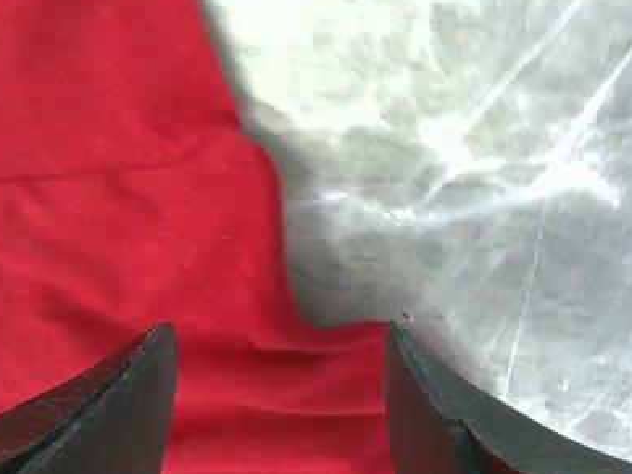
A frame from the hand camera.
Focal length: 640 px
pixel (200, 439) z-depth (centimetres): 20.1
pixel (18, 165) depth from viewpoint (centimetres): 18.2
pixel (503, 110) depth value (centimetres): 16.5
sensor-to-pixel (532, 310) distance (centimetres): 18.4
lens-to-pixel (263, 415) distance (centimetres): 19.8
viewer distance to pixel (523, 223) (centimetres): 17.5
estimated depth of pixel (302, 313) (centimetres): 19.1
